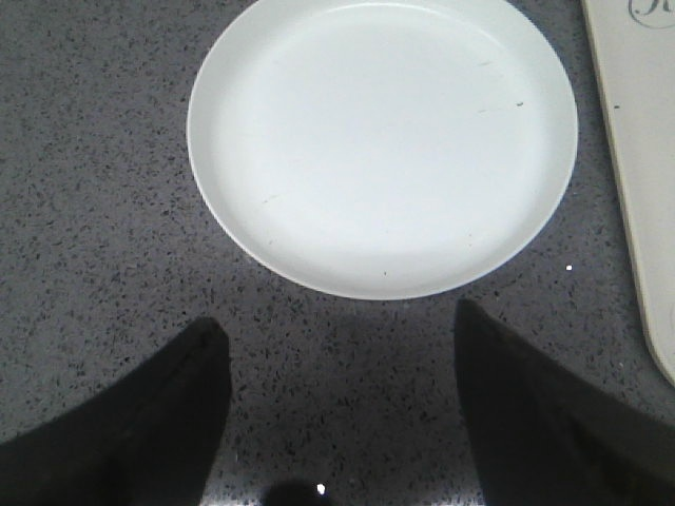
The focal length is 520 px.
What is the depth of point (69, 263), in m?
0.249
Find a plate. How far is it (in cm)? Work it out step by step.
Position in the image: (383, 147)
Edges: (189, 149), (575, 149)
Size in pixels = 575 - 189 = 386 px
Real size ≈ 17.9 cm
Depth = focal length · real size / size in pixels = 520 · 17.9 / 386 = 24.1 cm
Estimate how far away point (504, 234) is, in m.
0.234
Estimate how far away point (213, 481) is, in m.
0.210
